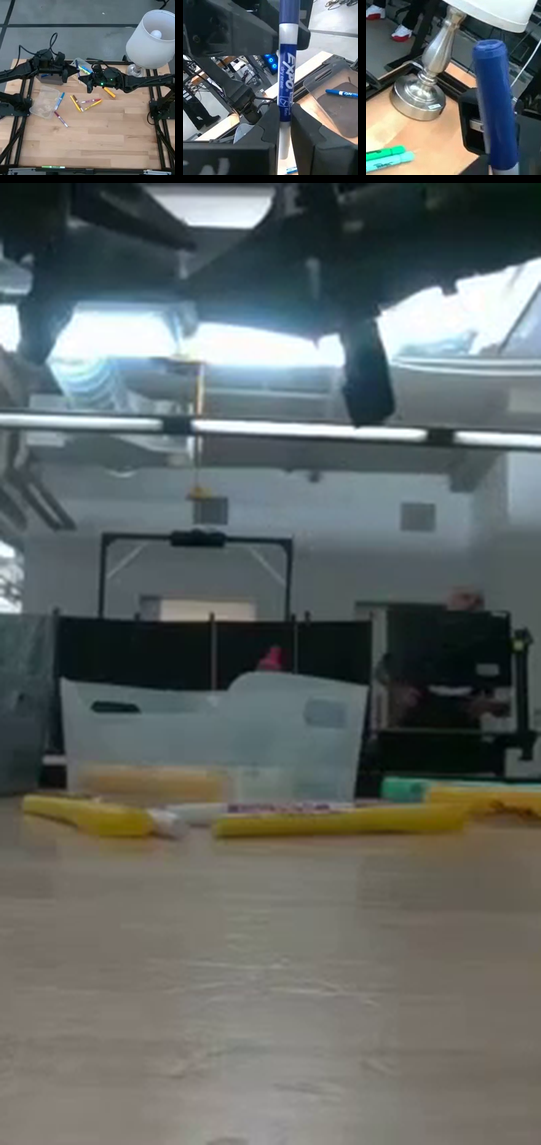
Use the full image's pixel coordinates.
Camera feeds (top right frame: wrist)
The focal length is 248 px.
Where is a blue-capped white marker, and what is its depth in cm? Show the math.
Position in the image: (492, 112)
Edges: (485, 150), (516, 146)
Size in pixels = sqrt((516 - 485)^2 + (150 - 146)^2) = 31 px
Actual size: about 1.2 cm
Distance from the camera = focal length * actual size / size in pixels = 248 * 1.2 / 31 = 9.6 cm
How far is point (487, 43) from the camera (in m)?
0.08
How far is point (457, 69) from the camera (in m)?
0.85
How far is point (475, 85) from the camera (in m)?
0.83
